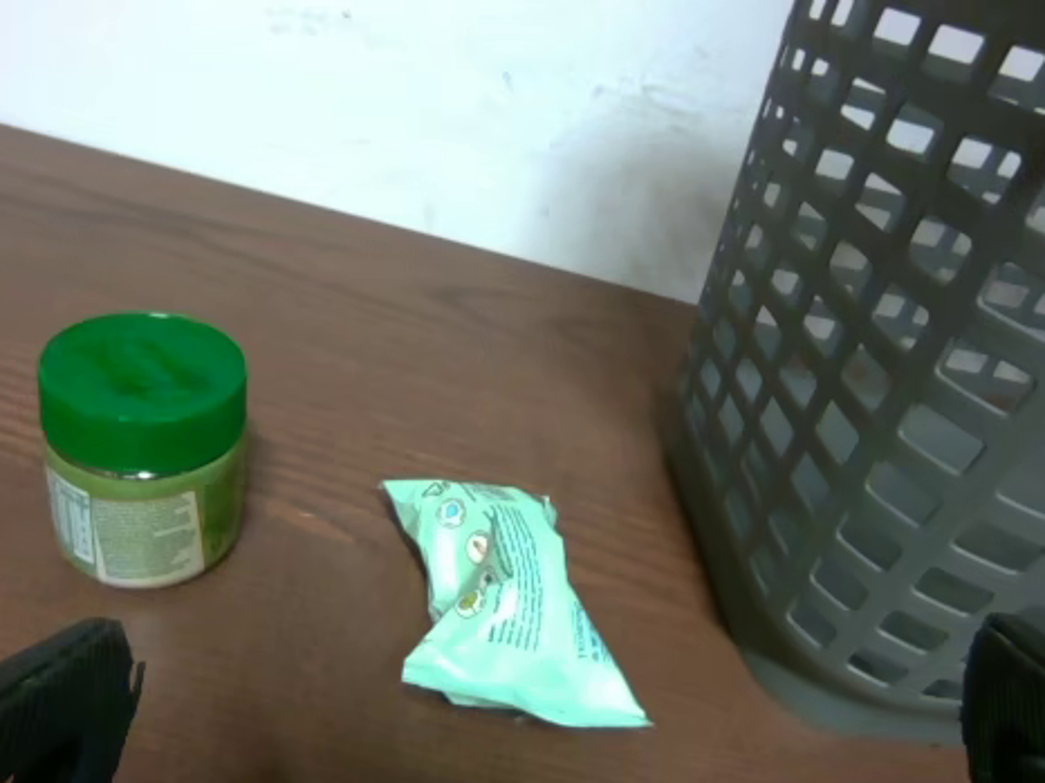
Q: Sweeping a vertical line from the image's left edge toward its right, would it reach the green-lidded jar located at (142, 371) before the mint green packet located at (510, 651)?
A: Yes.
Q: If the arm picks up the green-lidded jar and sets it down on the mint green packet located at (510, 651), is its sideways motion in the image leftward?
A: No.
Q: Rotate this image 180 degrees: would the green-lidded jar then appear higher than the mint green packet located at (510, 651)?
A: No.
